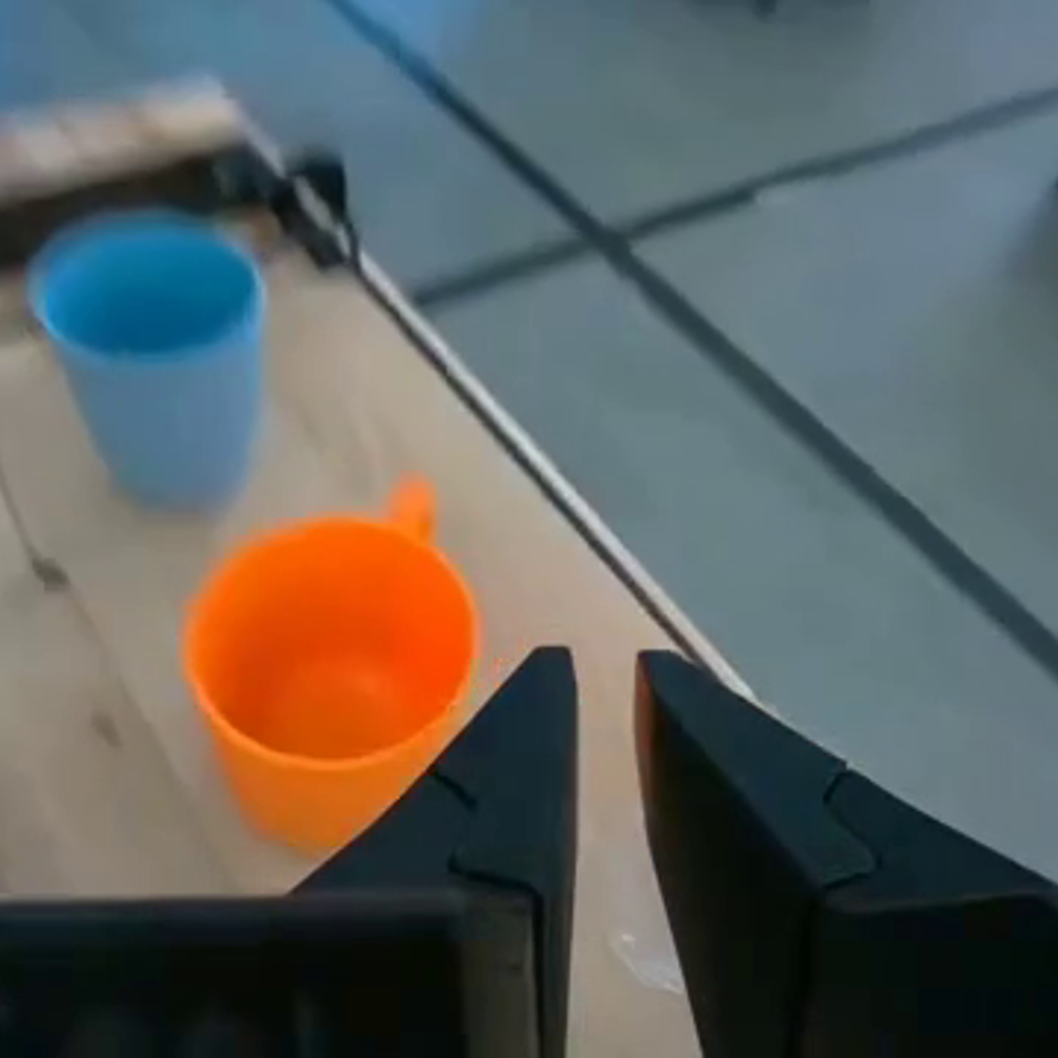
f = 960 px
[request] Turning the picture a quarter turn counterclockwise, is the orange mug at (327, 645) then above or below the blue cup at (145, 283)?
[reply] Above.
[request] If the camera image were flipped horizontally, on which side of the orange mug at (327, 645) would the blue cup at (145, 283) appear, left or right?
[reply] Right.
